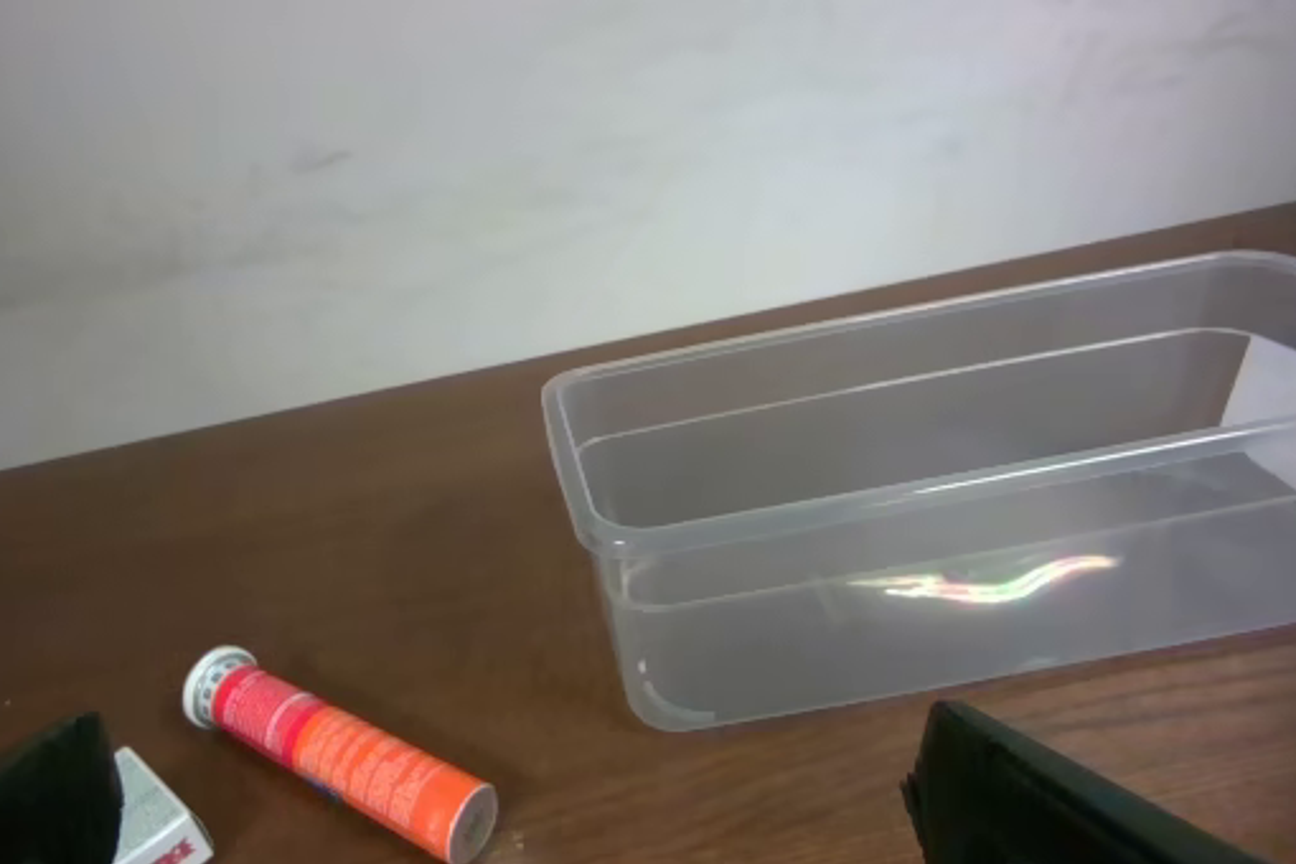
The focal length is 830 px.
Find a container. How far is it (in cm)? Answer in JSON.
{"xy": [928, 524], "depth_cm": 25.6}
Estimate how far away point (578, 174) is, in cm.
57.7
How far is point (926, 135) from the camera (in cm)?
59.8
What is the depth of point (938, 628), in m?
0.282
